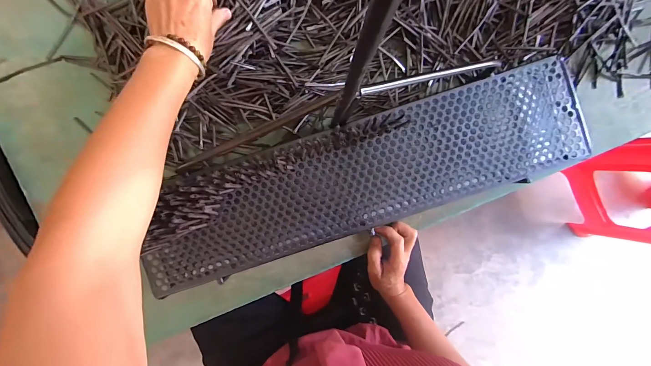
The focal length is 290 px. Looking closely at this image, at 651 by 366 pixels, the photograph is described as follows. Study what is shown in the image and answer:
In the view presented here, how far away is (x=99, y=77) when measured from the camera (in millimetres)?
432

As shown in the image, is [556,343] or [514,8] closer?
[514,8]

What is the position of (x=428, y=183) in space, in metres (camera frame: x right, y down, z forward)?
(0.134, 0.000, 0.374)

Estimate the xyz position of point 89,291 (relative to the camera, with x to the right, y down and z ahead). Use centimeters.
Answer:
(-16.6, 7.6, 20.1)

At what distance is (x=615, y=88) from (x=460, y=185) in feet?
1.144

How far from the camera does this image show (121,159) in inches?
9.95

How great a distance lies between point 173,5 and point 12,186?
38.5cm

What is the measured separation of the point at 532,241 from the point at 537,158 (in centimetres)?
96.9

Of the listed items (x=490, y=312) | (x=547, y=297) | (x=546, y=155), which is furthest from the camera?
(x=547, y=297)

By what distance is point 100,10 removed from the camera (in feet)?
1.379

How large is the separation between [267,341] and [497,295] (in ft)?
3.233

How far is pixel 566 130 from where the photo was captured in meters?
0.382

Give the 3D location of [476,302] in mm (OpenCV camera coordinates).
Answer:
(596, 468, 1130)

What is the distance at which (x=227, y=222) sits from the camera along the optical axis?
0.375m

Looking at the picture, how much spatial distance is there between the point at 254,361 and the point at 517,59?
0.692 meters

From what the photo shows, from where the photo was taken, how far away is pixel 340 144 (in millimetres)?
374

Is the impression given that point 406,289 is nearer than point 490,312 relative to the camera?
Yes

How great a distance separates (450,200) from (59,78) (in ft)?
1.966

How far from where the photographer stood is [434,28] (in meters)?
0.430

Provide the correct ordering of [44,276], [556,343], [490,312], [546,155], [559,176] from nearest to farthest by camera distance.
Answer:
[44,276], [546,155], [559,176], [490,312], [556,343]

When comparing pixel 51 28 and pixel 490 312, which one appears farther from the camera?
pixel 490 312

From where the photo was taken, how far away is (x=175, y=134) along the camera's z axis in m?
0.430

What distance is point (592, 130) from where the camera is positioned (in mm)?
475
